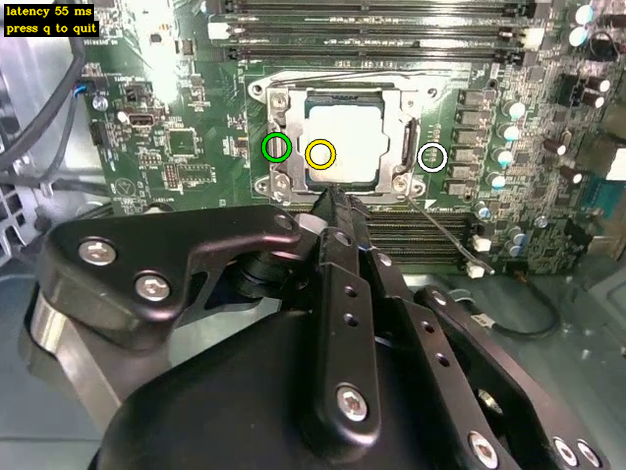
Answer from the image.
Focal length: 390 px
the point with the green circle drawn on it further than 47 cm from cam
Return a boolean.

False

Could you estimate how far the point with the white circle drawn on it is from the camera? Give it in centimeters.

About 22.7 cm.

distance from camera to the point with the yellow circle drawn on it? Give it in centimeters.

About 21.9 cm.

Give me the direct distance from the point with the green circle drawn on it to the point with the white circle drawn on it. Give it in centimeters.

About 9.1 cm.

